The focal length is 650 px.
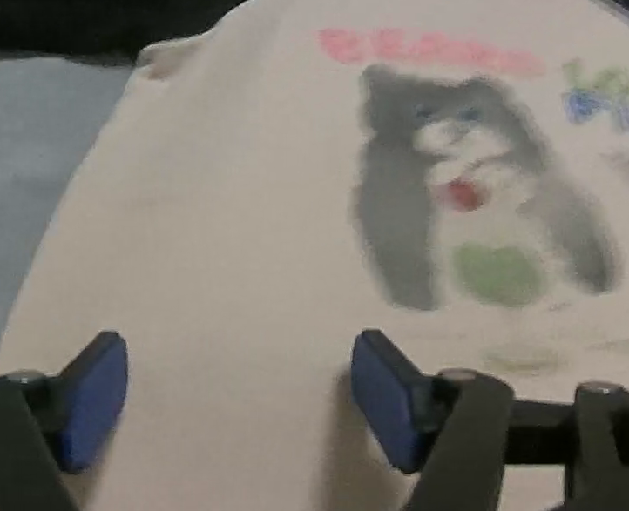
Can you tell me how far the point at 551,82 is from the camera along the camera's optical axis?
27.4 cm

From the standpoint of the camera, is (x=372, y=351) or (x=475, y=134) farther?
(x=475, y=134)

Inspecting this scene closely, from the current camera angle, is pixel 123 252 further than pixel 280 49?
No

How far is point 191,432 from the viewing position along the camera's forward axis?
5.96 inches

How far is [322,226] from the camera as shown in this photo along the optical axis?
0.655ft

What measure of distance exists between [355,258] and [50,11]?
0.17 m

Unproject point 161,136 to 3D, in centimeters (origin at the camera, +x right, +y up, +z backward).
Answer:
(-5.2, 4.1, -21.5)

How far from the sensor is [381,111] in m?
0.24

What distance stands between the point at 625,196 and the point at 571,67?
8.7 cm

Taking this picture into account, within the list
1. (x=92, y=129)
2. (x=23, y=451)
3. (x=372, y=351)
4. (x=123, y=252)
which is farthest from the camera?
(x=92, y=129)

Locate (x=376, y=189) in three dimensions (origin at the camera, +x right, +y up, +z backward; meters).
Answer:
(0.021, 0.022, -0.214)

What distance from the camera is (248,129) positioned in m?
0.22

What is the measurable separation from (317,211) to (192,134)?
0.05 meters

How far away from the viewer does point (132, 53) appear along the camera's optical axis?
24.6 cm

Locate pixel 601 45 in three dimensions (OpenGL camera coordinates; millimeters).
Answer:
(154, 106, -305)

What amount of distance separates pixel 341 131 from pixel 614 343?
0.12m

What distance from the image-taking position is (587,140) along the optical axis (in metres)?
0.25

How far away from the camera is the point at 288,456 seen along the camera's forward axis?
5.95 inches

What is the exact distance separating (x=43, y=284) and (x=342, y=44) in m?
0.16

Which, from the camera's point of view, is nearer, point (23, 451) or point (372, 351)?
point (23, 451)

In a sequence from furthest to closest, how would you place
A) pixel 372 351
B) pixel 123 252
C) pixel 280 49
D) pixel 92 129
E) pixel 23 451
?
pixel 280 49 > pixel 92 129 > pixel 123 252 > pixel 372 351 > pixel 23 451

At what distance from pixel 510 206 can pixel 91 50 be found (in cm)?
17.4

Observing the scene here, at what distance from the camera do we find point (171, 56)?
239 millimetres
